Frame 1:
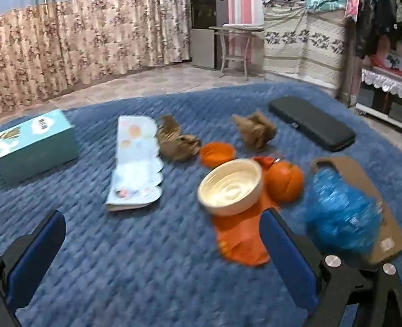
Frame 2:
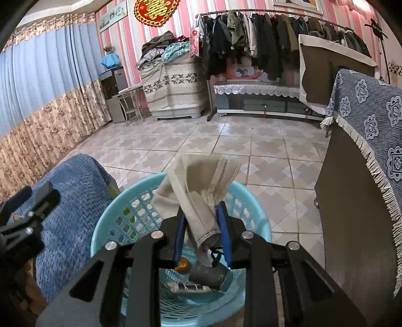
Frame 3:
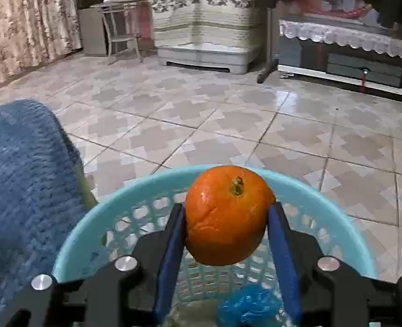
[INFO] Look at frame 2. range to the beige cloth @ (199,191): 4.6 inches.
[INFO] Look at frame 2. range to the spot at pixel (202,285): 9.8 inches.
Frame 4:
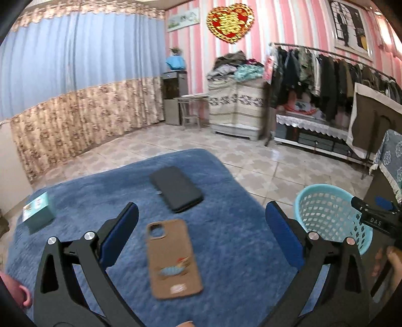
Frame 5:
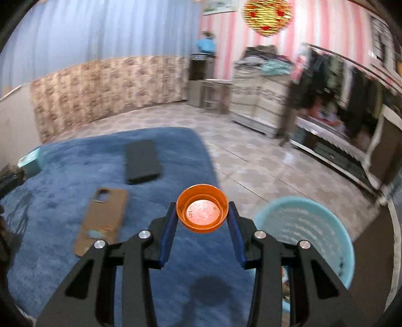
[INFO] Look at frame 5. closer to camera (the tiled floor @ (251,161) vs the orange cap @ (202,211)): The orange cap.
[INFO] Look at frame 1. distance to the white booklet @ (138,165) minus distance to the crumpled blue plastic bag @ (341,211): 3.8 inches.
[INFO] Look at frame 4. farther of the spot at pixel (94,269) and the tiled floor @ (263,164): The tiled floor @ (263,164).
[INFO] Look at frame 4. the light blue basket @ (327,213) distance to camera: 13.4 inches.
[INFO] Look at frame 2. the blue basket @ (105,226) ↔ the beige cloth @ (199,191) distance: 7.3 inches.
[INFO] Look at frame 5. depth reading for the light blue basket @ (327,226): 10.1 inches.
